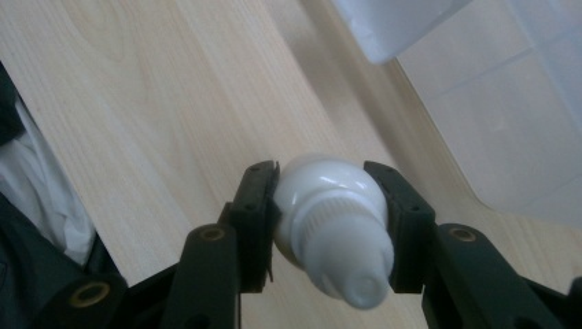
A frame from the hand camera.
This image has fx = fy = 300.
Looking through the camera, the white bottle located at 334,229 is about 66 millimetres away.
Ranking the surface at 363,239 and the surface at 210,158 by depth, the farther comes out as the surface at 210,158.
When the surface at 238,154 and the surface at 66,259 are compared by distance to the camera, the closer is the surface at 238,154.
